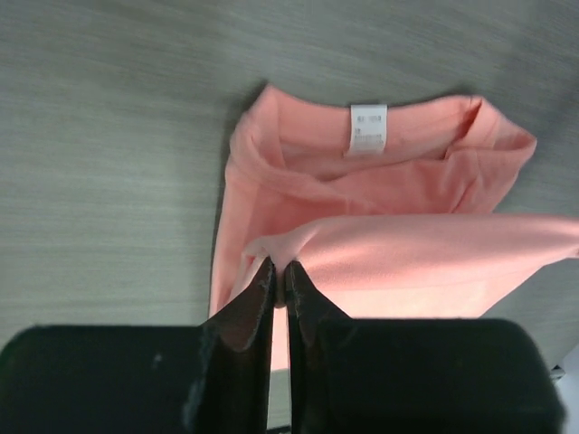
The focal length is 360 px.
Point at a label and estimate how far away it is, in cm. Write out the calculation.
Pixel: (368, 117)
Endpoints: (366, 153), (367, 105)
Span in the image = √((367 − 366)² + (153 − 105)²) = 48 px
Actual span ≈ 3.2 cm
Distance = focal length × actual span / span in the image = 360 × 3.2 / 48 = 24.0 cm
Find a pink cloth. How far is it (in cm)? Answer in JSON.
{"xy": [393, 232], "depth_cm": 17.6}
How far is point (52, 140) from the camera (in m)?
0.18
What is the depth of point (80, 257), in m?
0.22
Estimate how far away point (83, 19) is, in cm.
15.8
